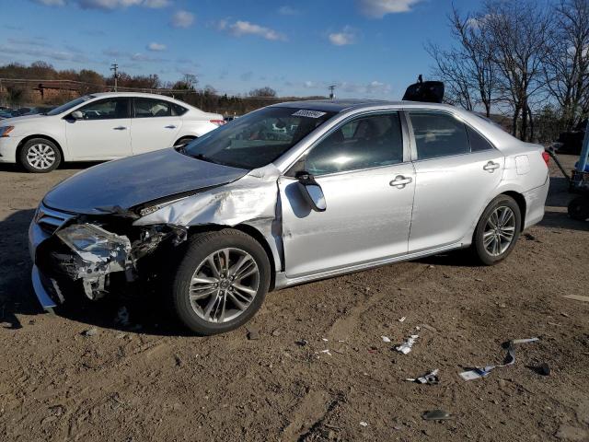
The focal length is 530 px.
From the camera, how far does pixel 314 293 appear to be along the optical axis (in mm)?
4602

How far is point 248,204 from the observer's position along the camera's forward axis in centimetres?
376

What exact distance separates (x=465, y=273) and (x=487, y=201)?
740 millimetres

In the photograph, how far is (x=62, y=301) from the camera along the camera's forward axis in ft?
11.5

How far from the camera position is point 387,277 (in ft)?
16.5

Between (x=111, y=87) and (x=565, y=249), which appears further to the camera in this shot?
(x=111, y=87)

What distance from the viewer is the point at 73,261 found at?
3.40 meters

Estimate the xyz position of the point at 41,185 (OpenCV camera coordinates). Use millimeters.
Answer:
(-4198, -589, 8812)

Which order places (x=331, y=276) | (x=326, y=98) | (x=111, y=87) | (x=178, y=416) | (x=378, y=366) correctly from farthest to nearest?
1. (x=111, y=87)
2. (x=326, y=98)
3. (x=331, y=276)
4. (x=378, y=366)
5. (x=178, y=416)

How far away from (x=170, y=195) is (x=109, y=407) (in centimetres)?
140

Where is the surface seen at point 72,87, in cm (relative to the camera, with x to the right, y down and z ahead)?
(-1257, -752, 2998)

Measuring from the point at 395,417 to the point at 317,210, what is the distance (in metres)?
1.60

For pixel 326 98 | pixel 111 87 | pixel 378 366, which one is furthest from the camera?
pixel 111 87

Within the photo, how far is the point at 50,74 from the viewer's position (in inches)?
1753

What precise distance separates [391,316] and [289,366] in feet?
3.78

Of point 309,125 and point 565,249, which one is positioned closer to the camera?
point 309,125

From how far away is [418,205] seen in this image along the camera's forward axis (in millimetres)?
4594

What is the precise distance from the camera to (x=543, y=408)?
3047 mm

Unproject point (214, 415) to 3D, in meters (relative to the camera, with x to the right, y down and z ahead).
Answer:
(-0.43, 1.05, 2.86)

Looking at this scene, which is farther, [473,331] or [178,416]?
[473,331]

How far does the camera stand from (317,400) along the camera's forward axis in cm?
304

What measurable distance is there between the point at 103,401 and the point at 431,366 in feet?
6.64

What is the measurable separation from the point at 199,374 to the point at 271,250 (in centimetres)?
106
